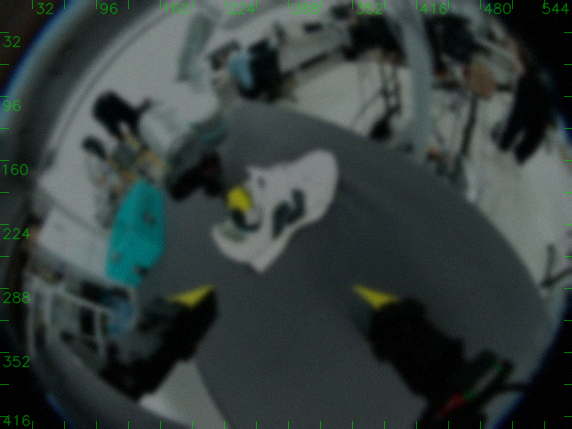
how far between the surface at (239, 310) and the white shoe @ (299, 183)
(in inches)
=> 10.8 inches or so.
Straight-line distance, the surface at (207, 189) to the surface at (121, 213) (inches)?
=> Approximately 31.5 inches.
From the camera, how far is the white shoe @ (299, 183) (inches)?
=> That's 12.9 inches.
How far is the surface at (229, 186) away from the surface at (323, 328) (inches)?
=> Just about 11.3 inches.
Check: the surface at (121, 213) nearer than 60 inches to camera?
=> Yes
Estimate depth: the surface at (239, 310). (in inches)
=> Around 13.5 inches.
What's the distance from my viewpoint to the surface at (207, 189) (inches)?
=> 13.7 inches from the camera.
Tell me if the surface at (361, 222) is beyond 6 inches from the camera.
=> Yes
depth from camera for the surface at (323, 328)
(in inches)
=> The depth is 10.4 inches.
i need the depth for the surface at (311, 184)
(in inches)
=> 13.2 inches, roughly.
